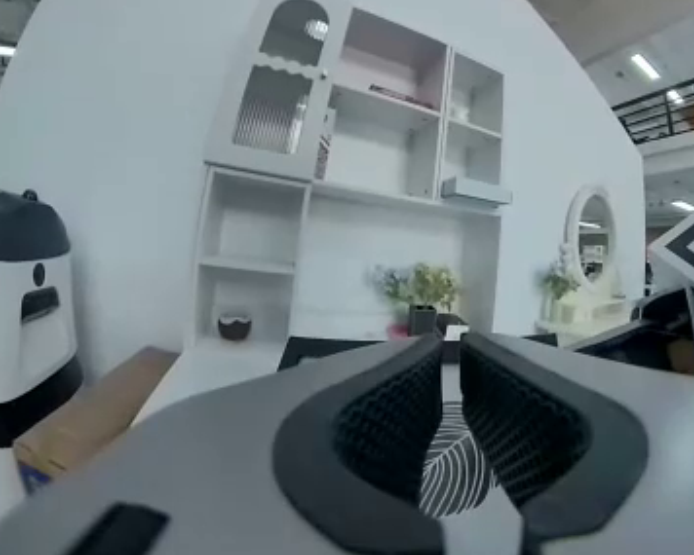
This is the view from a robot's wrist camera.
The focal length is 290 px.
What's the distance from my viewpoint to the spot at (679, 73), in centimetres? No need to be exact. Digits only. 210
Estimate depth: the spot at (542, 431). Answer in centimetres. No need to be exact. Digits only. 7
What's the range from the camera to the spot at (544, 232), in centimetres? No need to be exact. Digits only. 132
